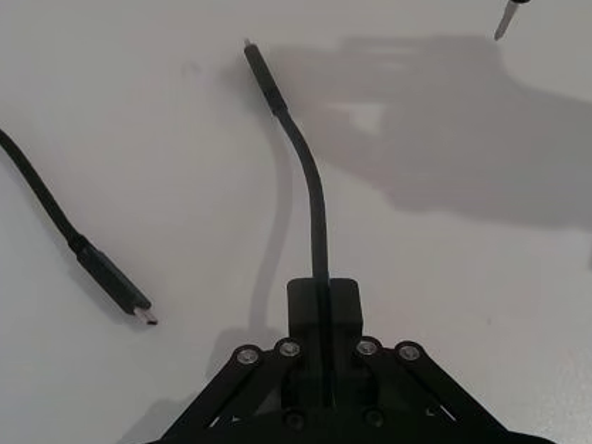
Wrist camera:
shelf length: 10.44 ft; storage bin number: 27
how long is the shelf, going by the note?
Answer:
the shelf is 10.44 ft long.
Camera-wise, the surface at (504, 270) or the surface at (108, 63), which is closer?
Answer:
The surface at (504, 270)
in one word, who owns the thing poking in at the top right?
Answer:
unknown
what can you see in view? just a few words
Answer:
two black cables, a black gripper, a pointed tip, shadows
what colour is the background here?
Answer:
it's a pale greyish white.
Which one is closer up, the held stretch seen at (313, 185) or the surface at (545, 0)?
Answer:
The held stretch seen at (313, 185)
